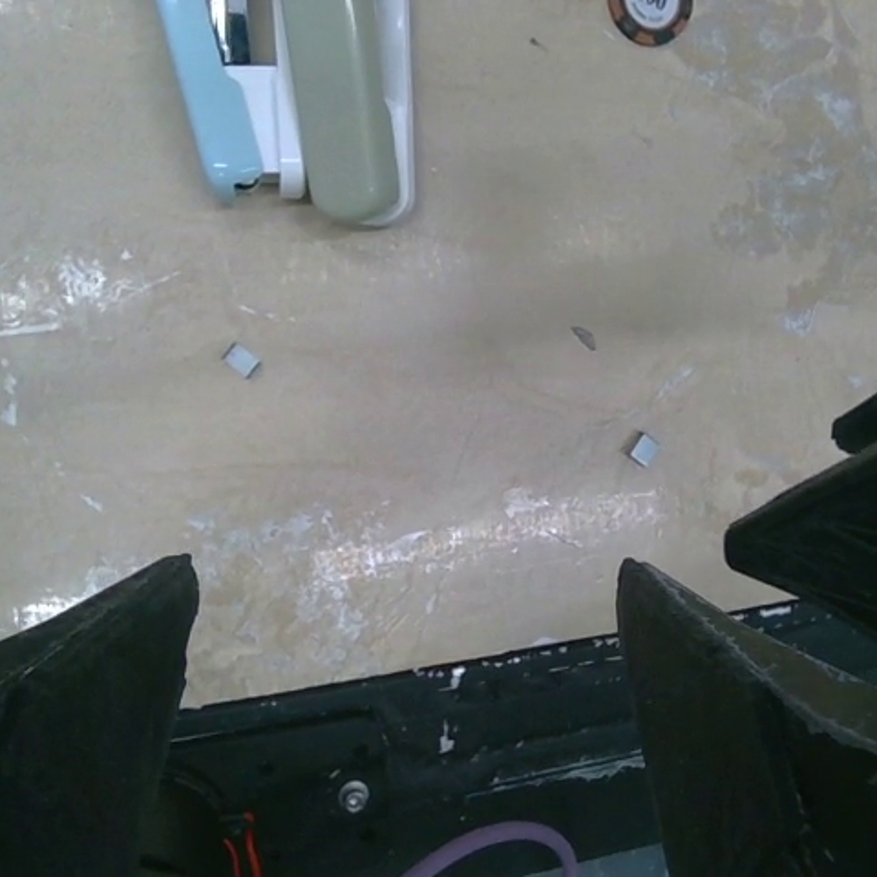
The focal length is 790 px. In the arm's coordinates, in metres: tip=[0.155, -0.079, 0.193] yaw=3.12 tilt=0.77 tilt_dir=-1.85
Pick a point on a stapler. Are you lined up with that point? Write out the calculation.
Stapler: pixel (318, 92)
Where the gripper would land if lowered straight down: (317, 456)
Error right in the image ≈ -0.003 m
Error up in the image ≈ 0.133 m
Image right, in the arm's axes = (cos(yaw), sin(yaw)) = (cos(3.12), sin(3.12)) = (-1.000, 0.022)
Image up, in the arm's axes = (-sin(yaw), cos(yaw)) = (-0.022, -1.000)
Move = error right × image right + error up × image up = -0.003 × (-1.000, 0.022) + 0.133 × (-0.022, -1.000) = (0.000, -0.133) m
Goal = tip + move = (0.155, -0.079) + (0.000, -0.133) = (0.155, -0.212) m
Distance to move = √(0.000² + (-0.133)²) = 0.133 m
Lined up (within 0.02 m)? 0.133 ≥ 0.02, so no
